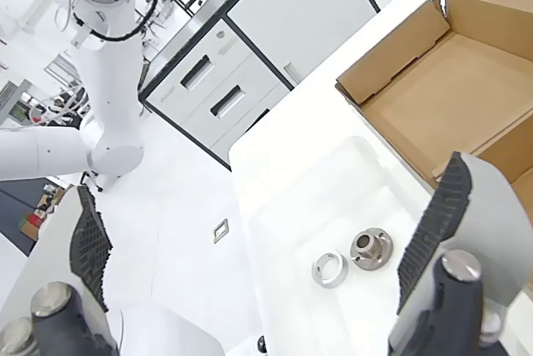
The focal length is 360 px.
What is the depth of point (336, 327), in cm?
41.6
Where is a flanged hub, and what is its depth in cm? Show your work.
Location: (371, 249)
Edge pixels: (355, 264), (386, 233)
Size in the image = √((386 - 355)² + (264 - 233)²) = 44 px
Actual size ≈ 5.5 cm
Distance from the camera = focal length × actual size / size in the image = 360 × 5.5 / 44 = 45.0 cm
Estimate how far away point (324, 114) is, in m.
0.711
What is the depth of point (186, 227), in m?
2.420
